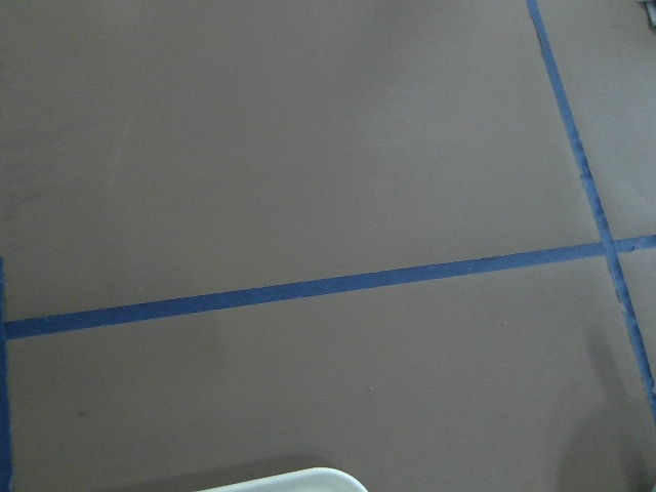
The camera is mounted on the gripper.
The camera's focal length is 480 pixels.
- the spot at 207,166 camera distance: 12.1 inches
- farther from lens, the spot at 448,258 or the spot at 183,364: The spot at 448,258
- depth to the spot at 242,87: 12.8 inches
